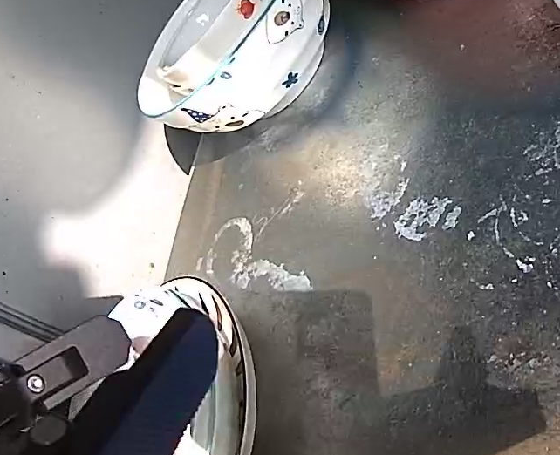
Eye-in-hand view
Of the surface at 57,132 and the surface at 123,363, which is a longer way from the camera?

The surface at 57,132

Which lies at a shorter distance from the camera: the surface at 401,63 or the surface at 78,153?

The surface at 401,63

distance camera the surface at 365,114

14.5 inches

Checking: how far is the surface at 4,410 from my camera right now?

5.3 inches

